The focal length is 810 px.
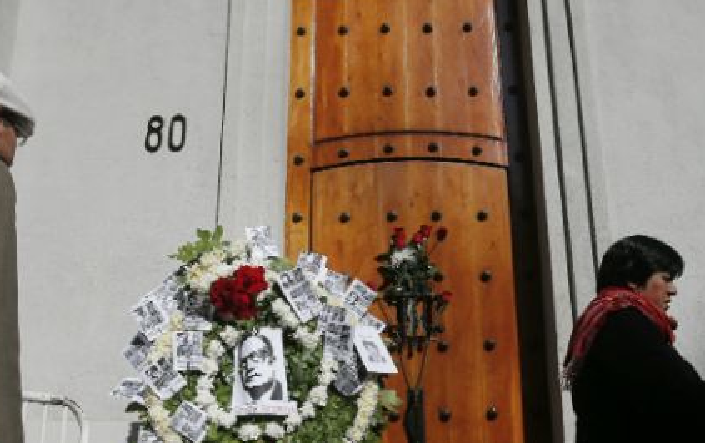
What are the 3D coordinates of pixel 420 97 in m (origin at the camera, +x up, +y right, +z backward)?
(0.80, 0.44, -5.41)

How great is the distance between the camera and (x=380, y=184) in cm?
515

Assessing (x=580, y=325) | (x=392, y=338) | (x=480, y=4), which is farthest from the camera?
(x=480, y=4)

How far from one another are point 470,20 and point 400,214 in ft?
5.02

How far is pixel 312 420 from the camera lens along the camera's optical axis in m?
3.34

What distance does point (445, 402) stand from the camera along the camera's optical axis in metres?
4.71

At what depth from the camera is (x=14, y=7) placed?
5199 millimetres

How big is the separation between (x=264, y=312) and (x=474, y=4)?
3.18m

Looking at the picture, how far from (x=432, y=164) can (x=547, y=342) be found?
1312mm

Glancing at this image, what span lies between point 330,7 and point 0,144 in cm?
367

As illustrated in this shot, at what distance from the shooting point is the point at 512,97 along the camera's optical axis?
5479 mm

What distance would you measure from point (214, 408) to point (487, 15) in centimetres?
359

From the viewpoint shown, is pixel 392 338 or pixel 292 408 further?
pixel 392 338

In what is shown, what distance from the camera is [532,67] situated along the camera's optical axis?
5287 mm

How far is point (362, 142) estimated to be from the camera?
5.27 m

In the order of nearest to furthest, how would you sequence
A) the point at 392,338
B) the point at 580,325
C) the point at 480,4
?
1. the point at 580,325
2. the point at 392,338
3. the point at 480,4

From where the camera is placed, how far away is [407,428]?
461cm

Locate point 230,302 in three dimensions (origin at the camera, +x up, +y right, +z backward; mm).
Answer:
(-341, -514, -3365)

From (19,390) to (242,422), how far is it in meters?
1.40

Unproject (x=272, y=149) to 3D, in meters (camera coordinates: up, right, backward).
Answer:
(0.44, -0.48, -4.89)

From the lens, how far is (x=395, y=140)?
5.27m

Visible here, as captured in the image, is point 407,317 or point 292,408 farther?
point 407,317

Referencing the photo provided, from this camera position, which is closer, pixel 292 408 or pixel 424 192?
pixel 292 408
